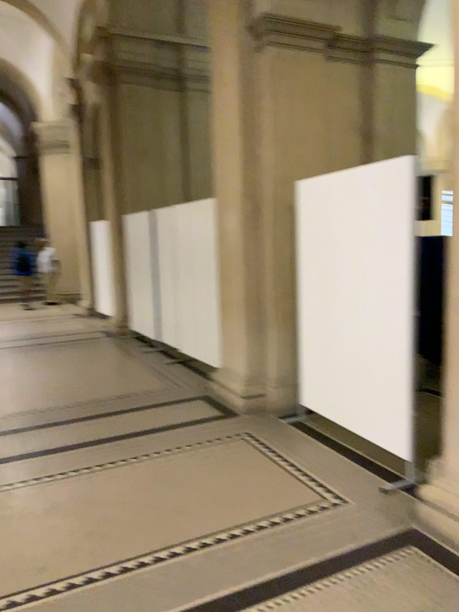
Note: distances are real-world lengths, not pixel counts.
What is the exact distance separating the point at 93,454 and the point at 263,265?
2005 millimetres

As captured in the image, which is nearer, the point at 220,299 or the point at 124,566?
the point at 124,566

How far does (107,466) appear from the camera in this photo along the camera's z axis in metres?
3.40

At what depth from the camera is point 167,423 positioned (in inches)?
164

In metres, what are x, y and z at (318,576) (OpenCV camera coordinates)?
(0.39, 1.21, 2.26)

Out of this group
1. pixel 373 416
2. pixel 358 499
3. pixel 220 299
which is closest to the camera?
pixel 358 499

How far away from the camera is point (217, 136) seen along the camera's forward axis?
4.39 m

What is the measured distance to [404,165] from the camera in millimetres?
2898

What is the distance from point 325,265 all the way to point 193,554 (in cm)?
209

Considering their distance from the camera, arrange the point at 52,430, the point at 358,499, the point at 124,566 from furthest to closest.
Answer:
the point at 52,430 → the point at 358,499 → the point at 124,566

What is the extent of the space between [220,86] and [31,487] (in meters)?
3.40

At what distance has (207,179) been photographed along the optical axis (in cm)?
486

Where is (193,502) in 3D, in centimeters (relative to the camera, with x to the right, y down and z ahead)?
(-21, 113, 290)

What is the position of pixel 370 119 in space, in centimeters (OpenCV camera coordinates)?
(128, -169, 464)

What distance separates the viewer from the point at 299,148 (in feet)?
14.1

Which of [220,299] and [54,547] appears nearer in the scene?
[54,547]

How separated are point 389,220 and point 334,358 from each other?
110 cm

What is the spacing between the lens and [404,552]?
2.42 meters

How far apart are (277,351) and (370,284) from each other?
1.34 meters

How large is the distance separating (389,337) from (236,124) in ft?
7.35

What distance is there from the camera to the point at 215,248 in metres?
4.59

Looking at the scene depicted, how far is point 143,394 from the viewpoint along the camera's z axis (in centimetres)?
490

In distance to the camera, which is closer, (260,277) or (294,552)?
(294,552)
